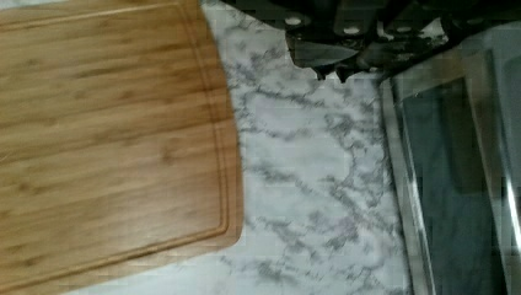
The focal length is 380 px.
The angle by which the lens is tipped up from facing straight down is 12 degrees.
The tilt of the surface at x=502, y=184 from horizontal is 63 degrees.
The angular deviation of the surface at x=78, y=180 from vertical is 90 degrees.
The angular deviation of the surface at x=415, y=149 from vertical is 87 degrees.
